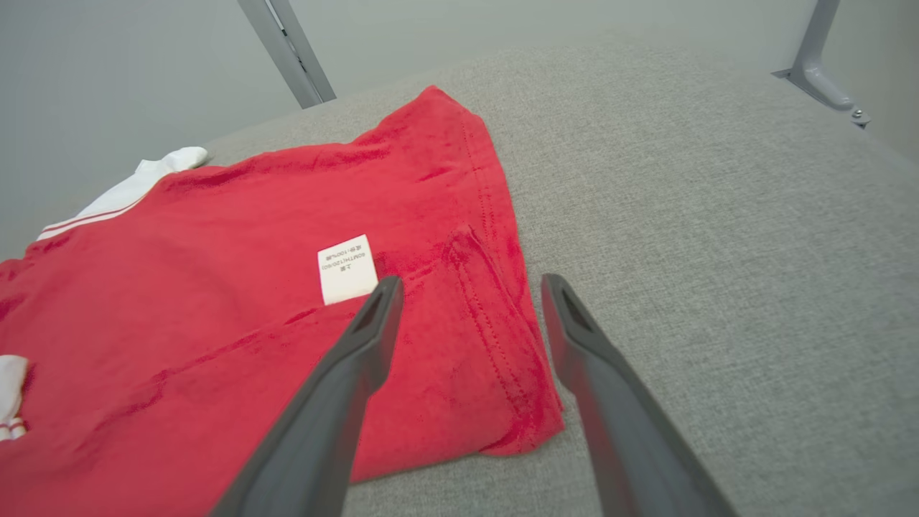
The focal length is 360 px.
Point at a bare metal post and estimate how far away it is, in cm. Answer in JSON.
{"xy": [287, 50], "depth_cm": 61.6}
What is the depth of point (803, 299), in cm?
14.0
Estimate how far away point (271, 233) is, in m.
0.23
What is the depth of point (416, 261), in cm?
18.8
